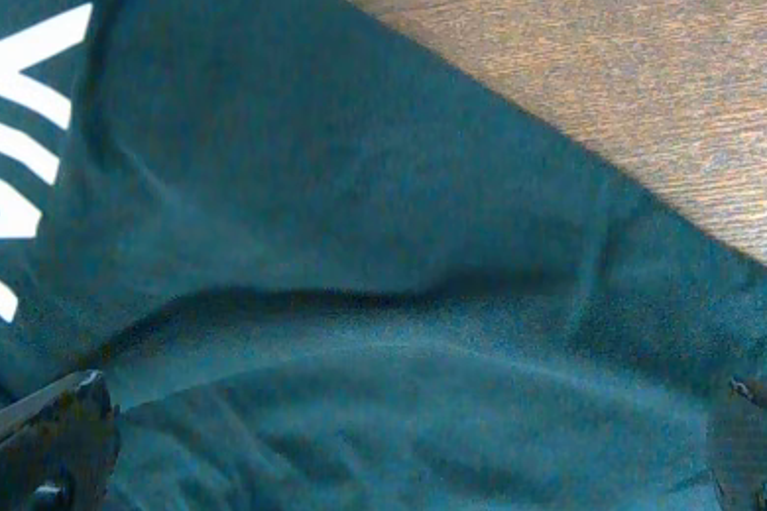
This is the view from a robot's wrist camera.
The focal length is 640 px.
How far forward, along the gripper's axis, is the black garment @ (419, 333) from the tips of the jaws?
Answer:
It's 138 mm.
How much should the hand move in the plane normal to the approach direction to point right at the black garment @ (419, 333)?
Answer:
Move 3 mm to the right and 95 mm down.
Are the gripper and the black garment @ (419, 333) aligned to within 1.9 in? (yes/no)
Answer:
No.
